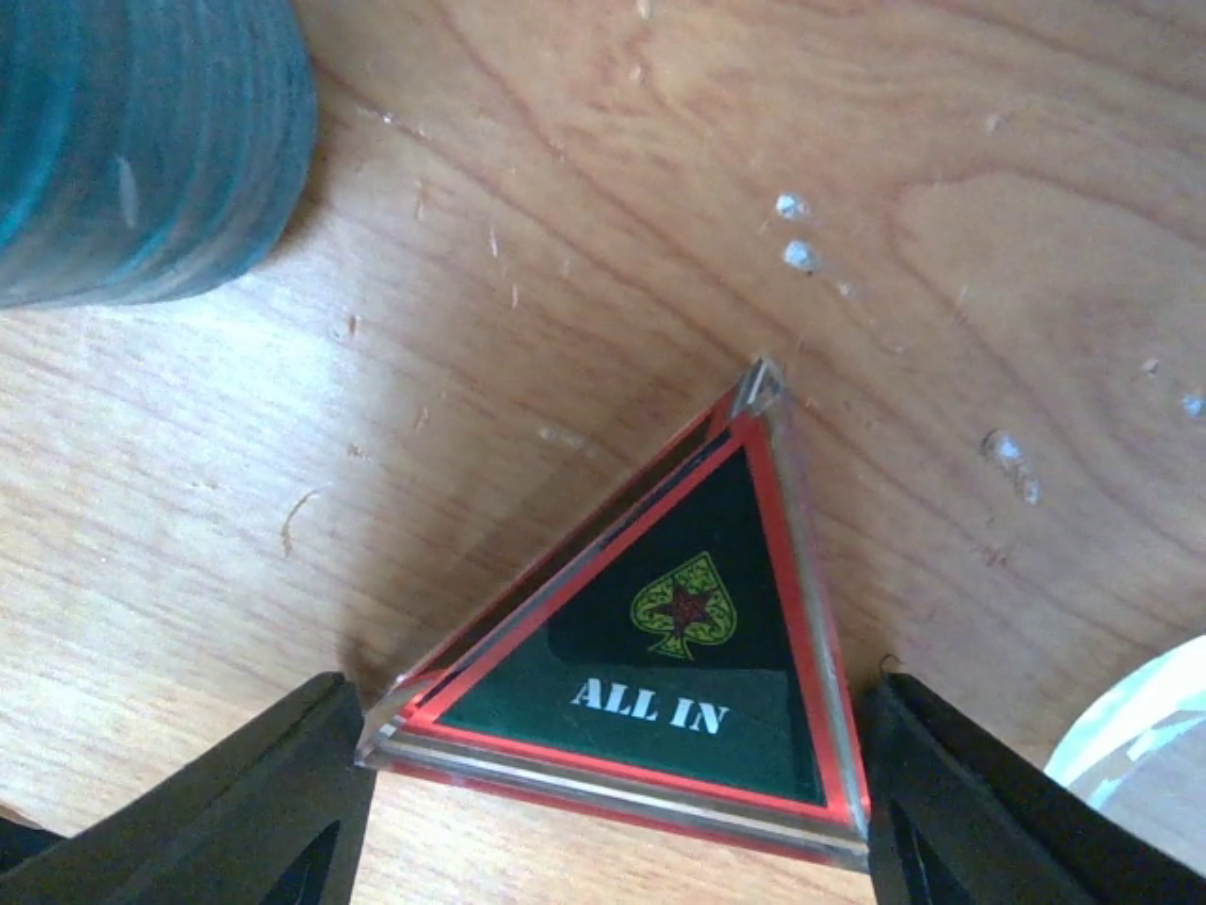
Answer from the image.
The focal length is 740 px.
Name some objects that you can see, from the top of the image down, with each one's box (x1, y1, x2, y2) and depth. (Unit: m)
blue plastic cup: [0, 0, 317, 307]; 0.048 m
white round object: [1046, 635, 1206, 875]; 0.095 m

